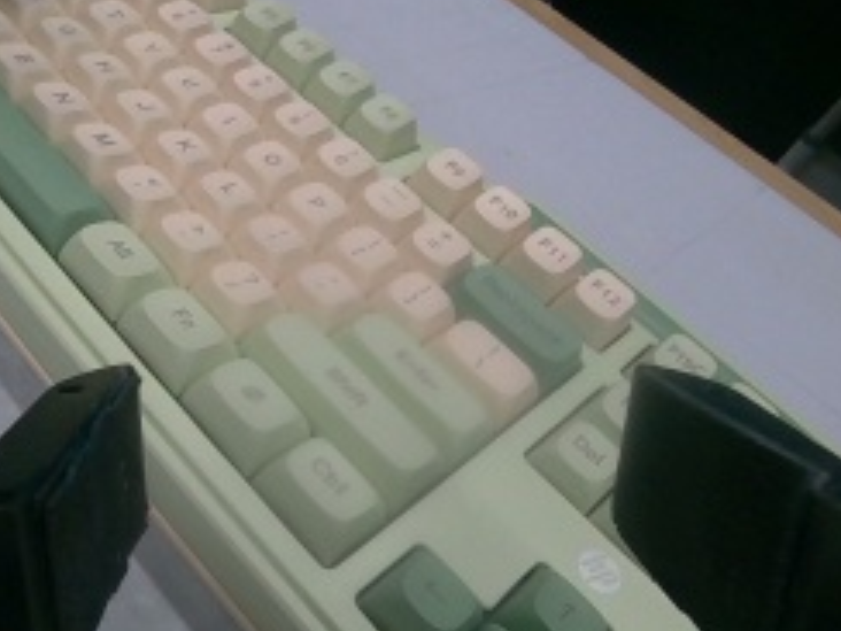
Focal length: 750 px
Q: Any idea how wide the Ctrl key at (315, 487) is?
A: The real-world width of the Ctrl key at (315, 487) is close to 2 centimeters.
Q: How far from the camera would you say the Ctrl key at (315, 487) is?
A: The distance between the camera and the Ctrl key at (315, 487) comes out to 14 centimeters.
Q: How far does the camera sit from the keyboard?
A: In camera coordinates, the keyboard has a depth of 19 centimeters.
Q: Tell me the distance from the viewpoint to the green space bar.
A: The green space bar has a depth from the camera of 18 centimeters.
Q: Not the pixel distance, the real one: how far is the Ctrl key at (315, 487) from the keyboard at (205, 212)?
A: The distance from the Ctrl key at (315, 487) to the keyboard at (205, 212) is 8 centimeters.
